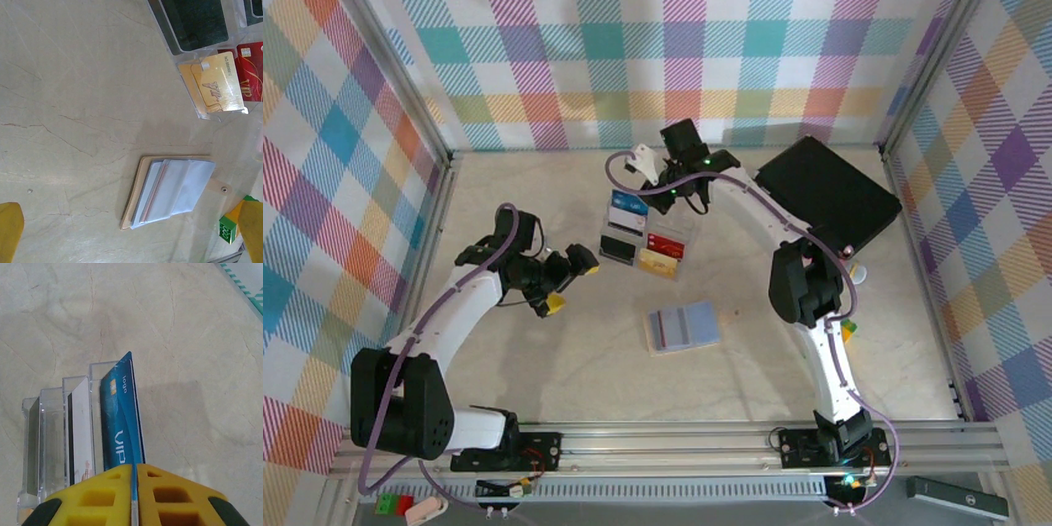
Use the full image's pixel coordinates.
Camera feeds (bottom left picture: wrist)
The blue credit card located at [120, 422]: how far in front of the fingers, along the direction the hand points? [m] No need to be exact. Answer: 0.05 m
